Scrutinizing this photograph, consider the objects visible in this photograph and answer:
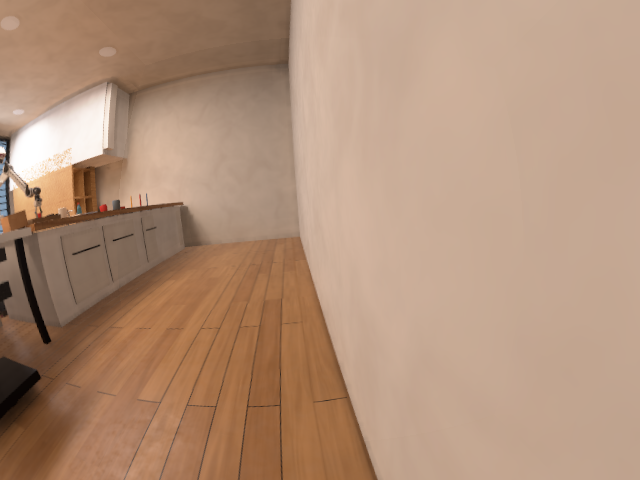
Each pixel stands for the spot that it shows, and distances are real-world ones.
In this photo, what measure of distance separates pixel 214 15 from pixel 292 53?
112.3 centimetres

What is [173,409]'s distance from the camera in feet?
2.309

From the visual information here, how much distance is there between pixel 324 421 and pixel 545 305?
0.814 metres

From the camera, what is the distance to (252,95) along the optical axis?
3.702 m

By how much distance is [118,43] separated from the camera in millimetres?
1880

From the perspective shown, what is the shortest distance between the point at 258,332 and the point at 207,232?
10.426 ft

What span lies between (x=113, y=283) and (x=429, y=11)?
281.3 cm

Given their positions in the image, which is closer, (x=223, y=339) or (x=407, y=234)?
(x=407, y=234)

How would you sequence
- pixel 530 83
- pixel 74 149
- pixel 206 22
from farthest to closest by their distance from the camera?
pixel 74 149 > pixel 206 22 > pixel 530 83

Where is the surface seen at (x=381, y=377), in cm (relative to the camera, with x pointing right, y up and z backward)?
(12.0, -26.7, -44.4)

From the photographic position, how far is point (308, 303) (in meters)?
1.651

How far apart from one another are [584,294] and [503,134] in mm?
112

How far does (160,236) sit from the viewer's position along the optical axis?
3050mm

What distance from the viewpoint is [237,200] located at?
3.991 meters

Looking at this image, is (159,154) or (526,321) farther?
(159,154)

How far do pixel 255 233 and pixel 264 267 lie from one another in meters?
1.689

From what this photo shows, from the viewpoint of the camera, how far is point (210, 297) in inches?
71.34

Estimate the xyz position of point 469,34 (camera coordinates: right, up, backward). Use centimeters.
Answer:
(11.5, 15.8, -13.0)

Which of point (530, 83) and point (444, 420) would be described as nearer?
point (530, 83)

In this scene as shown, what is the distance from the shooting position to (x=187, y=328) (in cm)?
133.3

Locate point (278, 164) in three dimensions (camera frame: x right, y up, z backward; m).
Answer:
(-0.663, 1.206, -3.972)

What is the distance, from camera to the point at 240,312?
61.21 inches

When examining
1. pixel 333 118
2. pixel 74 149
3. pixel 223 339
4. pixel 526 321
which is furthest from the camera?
pixel 74 149
